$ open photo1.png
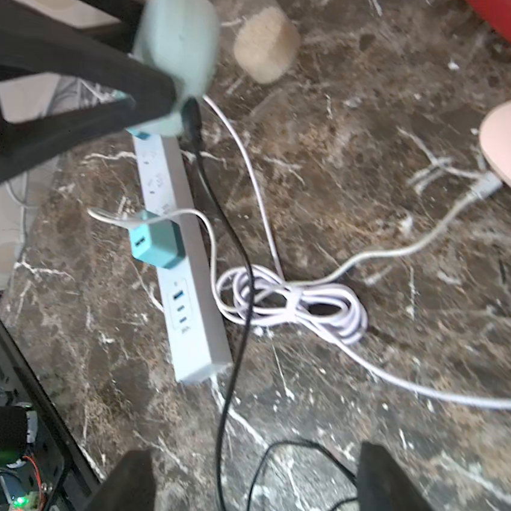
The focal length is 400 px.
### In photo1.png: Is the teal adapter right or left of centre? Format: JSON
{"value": "left"}

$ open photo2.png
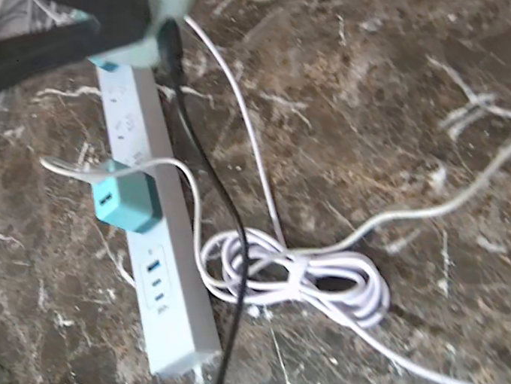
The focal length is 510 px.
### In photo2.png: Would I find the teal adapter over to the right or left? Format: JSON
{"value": "left"}

